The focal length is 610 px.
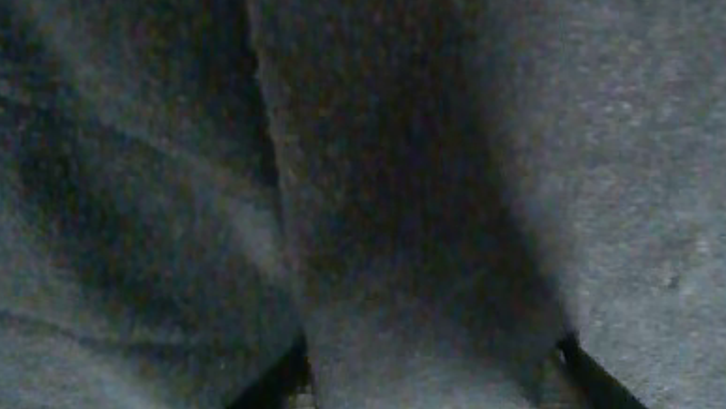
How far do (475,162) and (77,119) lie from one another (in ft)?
0.160

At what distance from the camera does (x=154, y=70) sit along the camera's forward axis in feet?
0.239

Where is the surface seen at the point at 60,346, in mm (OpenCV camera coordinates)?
(-45, 21, 99)

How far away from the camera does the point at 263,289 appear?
0.089 m

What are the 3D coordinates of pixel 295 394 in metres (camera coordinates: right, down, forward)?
(-0.008, 0.024, 0.082)

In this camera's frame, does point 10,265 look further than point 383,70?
Yes

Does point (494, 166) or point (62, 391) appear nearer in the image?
point (494, 166)

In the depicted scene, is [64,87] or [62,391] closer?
[64,87]

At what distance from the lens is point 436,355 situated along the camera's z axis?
3.65 inches

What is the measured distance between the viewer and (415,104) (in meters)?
0.071

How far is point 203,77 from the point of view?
0.073 metres

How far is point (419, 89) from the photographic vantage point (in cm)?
7.0

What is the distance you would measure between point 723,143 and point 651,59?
1.6 centimetres

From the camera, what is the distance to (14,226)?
87 millimetres

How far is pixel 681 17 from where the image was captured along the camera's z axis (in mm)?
63

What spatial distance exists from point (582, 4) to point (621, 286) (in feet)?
0.136

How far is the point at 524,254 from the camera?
0.268ft

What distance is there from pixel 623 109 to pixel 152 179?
2.35 inches

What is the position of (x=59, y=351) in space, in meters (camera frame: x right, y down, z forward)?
(-0.045, 0.022, 0.100)

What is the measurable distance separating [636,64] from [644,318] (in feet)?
0.131

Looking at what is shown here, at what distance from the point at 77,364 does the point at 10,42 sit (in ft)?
0.170
